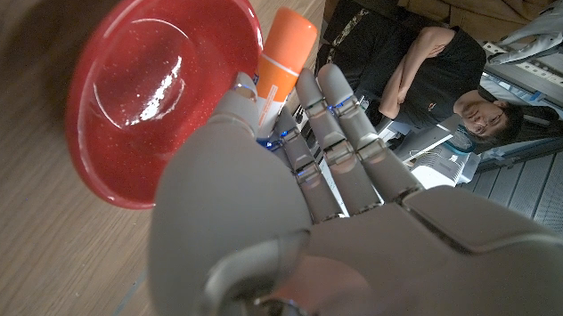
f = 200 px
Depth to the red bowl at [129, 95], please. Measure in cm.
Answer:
Around 15.5 centimetres.
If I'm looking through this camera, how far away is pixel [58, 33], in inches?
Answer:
Around 4.3 inches.
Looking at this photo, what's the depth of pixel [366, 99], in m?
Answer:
Around 1.713 metres.
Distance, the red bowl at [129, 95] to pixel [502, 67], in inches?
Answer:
Around 77.7 inches.
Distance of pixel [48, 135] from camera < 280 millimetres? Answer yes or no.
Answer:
Yes.
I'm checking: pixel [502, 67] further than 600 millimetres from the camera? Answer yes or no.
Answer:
Yes.
